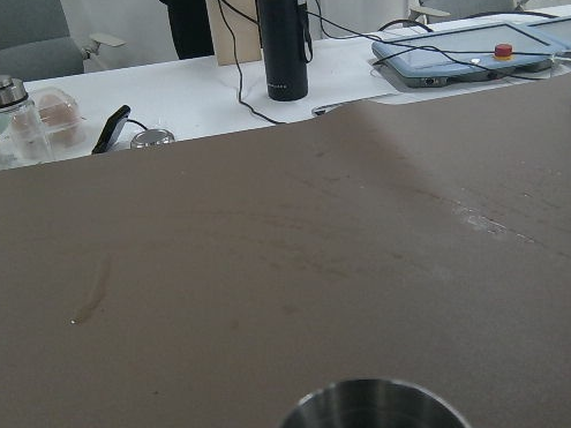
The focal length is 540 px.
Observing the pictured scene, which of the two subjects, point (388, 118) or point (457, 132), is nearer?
point (457, 132)

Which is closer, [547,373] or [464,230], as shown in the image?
[547,373]

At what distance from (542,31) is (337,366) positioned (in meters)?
0.969

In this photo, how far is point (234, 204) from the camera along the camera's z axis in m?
0.431

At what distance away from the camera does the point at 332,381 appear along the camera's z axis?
0.275 m

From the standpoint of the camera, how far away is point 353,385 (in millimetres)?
130

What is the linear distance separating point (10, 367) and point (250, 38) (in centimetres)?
90.2

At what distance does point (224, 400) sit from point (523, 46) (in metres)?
0.894

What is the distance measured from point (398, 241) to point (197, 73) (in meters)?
0.817

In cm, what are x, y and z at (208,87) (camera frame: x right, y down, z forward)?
(-14.4, -23.7, 100.1)

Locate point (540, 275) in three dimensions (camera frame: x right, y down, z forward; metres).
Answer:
(0.157, 0.038, 0.326)

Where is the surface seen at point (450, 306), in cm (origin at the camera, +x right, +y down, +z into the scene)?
(9.6, 5.4, 31.1)

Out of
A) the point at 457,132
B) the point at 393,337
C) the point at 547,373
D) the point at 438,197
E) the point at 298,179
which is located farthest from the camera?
the point at 457,132

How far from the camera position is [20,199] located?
47.5 centimetres

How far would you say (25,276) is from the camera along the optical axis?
378 mm

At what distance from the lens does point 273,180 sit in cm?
46.0

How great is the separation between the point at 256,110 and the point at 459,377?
680 mm

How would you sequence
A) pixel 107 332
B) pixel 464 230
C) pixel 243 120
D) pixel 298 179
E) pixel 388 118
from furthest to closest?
1. pixel 243 120
2. pixel 388 118
3. pixel 298 179
4. pixel 464 230
5. pixel 107 332

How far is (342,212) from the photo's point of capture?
15.97 inches

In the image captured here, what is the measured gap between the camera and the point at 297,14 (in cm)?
83.7

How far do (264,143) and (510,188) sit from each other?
0.753 feet

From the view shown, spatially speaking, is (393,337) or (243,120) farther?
(243,120)

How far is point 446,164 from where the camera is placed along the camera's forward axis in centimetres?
45.4
